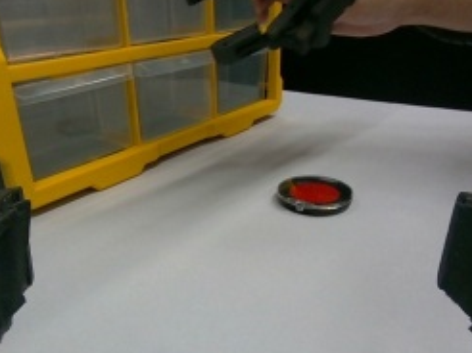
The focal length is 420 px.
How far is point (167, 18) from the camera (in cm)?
41.5
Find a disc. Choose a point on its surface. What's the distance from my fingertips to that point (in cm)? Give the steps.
Where the fingertips would meet: pixel (231, 217), depth ≈ 11.4 cm
Disc: pixel (313, 192), depth ≈ 34.6 cm
Forward = object depth − fingertip depth = 34.6 − 11.4 = 23.2 cm
Right of the fingertips ≈ 8.8 cm
Down from the fingertips ≈ -0.5 cm
Distance = √(forward² + right² + down²) = √(23.2² + 8.8² + (-0.5)²) = 24.8 cm
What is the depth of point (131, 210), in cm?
34.9
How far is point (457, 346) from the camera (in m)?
0.202
